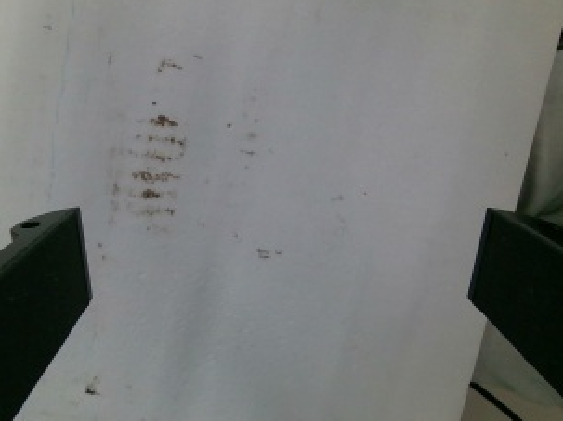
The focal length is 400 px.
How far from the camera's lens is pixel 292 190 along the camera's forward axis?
0.846 ft

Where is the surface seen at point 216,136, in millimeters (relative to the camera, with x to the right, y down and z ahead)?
(-40, -46, 246)

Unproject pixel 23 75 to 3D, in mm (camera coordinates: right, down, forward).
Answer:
(-151, -80, 223)

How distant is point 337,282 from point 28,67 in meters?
0.23

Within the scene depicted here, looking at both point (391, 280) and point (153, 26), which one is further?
point (391, 280)

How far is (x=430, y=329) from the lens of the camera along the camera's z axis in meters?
0.28

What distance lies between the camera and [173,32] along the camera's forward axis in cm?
23.5

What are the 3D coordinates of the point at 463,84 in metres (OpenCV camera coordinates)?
(0.115, -0.081, 0.269)

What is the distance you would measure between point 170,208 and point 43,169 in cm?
7.9

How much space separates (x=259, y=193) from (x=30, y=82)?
0.15 metres

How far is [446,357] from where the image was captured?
0.950 ft

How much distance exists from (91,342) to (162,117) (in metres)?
0.15

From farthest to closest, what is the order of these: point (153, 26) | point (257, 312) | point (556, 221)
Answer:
point (556, 221) → point (257, 312) → point (153, 26)

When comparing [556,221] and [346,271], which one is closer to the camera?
[346,271]

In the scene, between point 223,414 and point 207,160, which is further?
point 223,414

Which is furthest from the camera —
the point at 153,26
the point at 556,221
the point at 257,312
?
the point at 556,221

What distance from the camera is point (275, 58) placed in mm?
247

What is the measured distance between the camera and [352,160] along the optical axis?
26.2 centimetres

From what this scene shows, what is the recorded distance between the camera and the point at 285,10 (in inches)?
9.63

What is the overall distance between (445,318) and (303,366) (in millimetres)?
102

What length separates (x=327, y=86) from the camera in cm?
25.4

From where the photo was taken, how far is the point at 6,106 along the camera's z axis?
0.22m

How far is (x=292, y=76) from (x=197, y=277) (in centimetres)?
13.9
